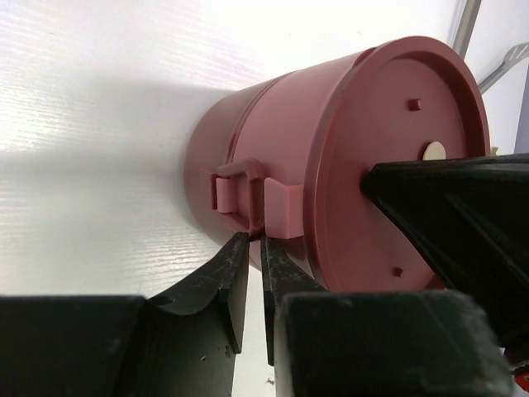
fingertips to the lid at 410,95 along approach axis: 2.2 in
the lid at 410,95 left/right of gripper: Right
